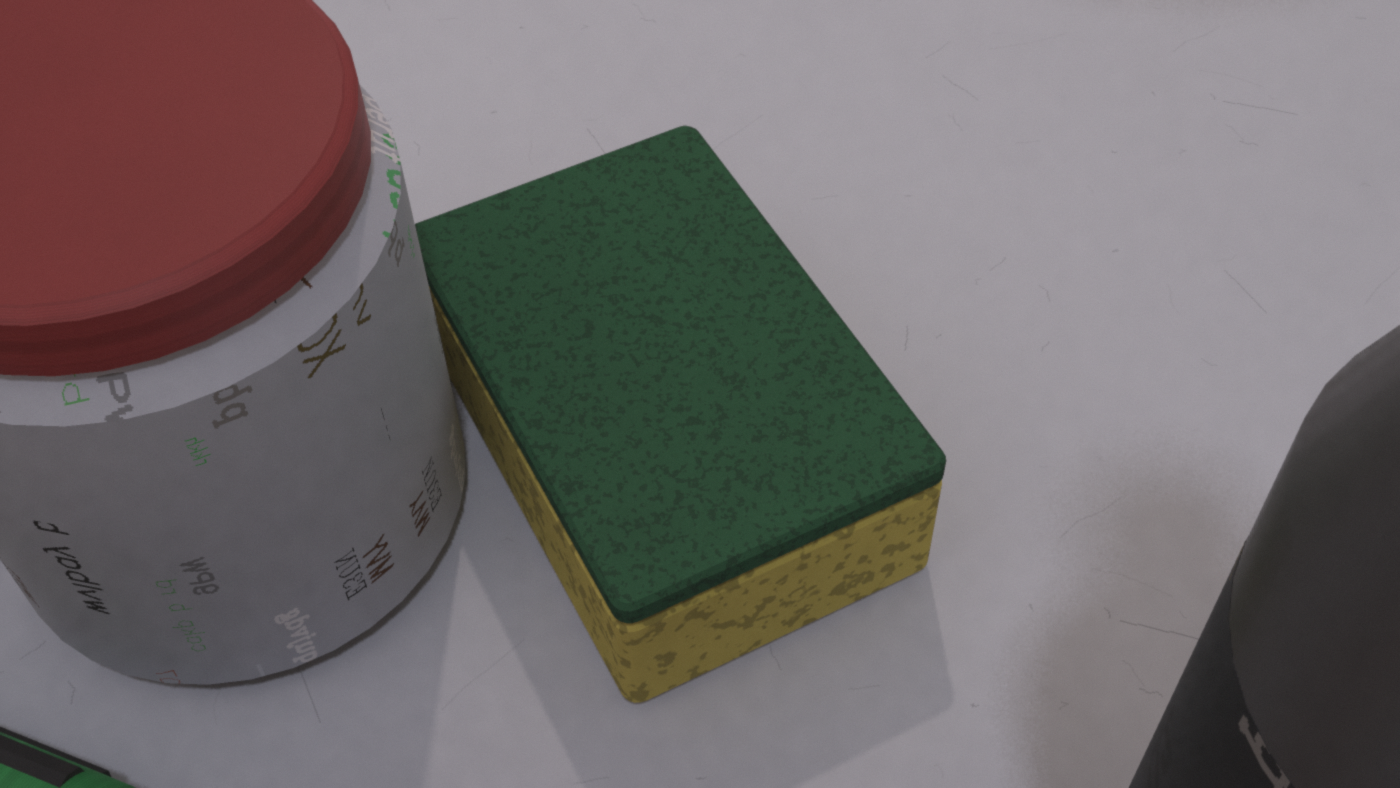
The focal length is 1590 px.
The image puts the spot at pixel (401, 409) at a depth of 27.0 cm.
The depth of the sponge at (676, 408) is 28.9 cm.
Of the pair the spot at pixel (175, 519) and the spot at pixel (73, 295), the one farther out is the spot at pixel (175, 519).
Between the spot at pixel (513, 770) and the spot at pixel (898, 367), the one lying at greater depth is the spot at pixel (898, 367).
distance from the spot at pixel (175, 519) to the sponge at (676, 408) is roughly 8.9 cm
From where the picture was taken, the spot at pixel (601, 244) is about 31.4 cm away.
The spot at pixel (255, 607) has a depth from the camera of 27.3 cm.
